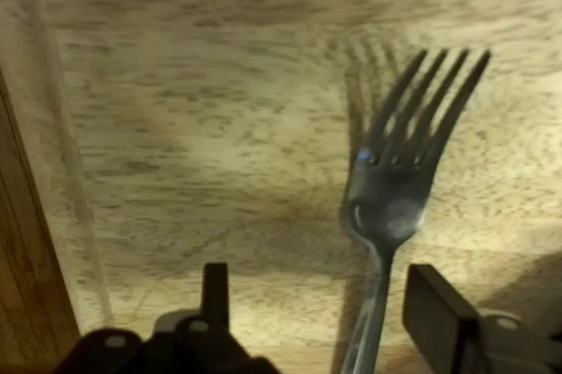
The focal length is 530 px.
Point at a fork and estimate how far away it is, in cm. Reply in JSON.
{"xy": [403, 143], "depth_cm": 15.6}
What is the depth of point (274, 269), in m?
0.189
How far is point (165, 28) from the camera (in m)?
0.139
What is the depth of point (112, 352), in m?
0.111
